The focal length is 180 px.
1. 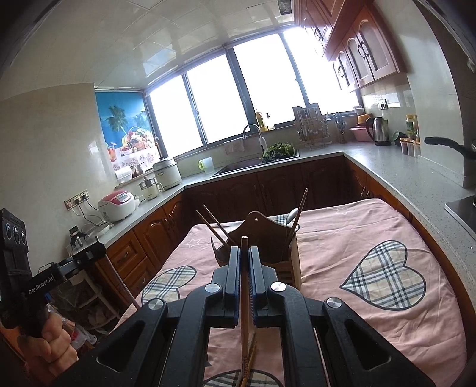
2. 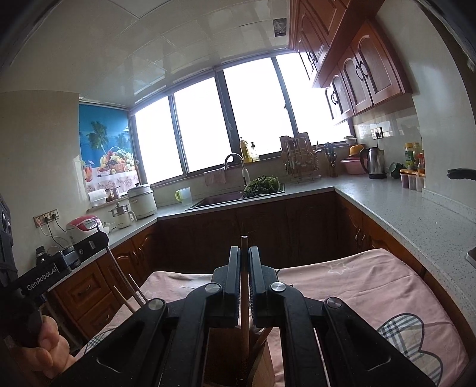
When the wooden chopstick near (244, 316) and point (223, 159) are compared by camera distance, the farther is point (223, 159).
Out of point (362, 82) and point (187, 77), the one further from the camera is point (187, 77).
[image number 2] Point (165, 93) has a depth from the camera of 188 cm.
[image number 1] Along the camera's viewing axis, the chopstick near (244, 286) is 11 cm out.
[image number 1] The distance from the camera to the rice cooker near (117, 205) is 114 cm.
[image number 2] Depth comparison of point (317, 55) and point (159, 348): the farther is point (317, 55).
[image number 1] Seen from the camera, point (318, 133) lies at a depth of 150 cm.
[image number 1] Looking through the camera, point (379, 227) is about 42 cm away.
